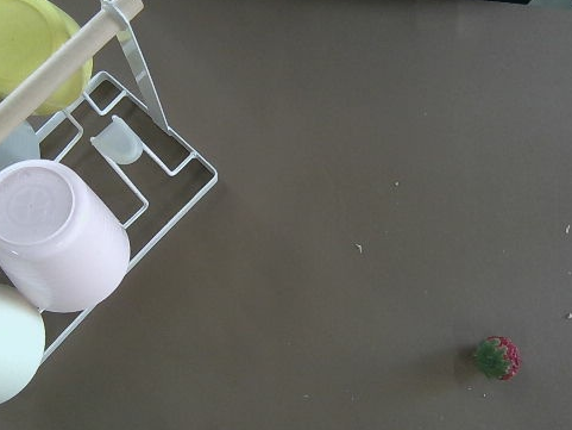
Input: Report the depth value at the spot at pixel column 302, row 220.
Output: I'd say 45.2 cm.
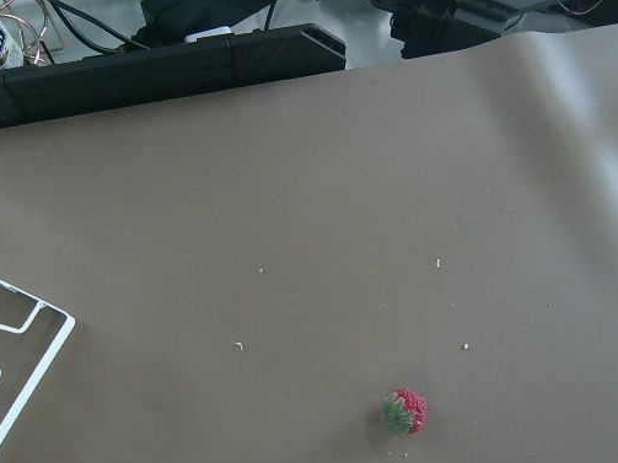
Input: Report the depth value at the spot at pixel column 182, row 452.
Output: I'd say 40.8 cm.
